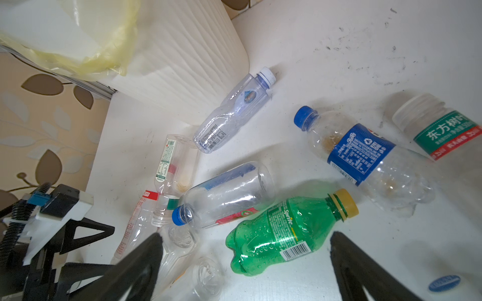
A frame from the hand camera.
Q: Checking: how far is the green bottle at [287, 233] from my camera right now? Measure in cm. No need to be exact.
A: 19 centimeters
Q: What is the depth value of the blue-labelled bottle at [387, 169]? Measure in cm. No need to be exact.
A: 16 centimeters
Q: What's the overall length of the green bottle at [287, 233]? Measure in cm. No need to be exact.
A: 15 centimeters
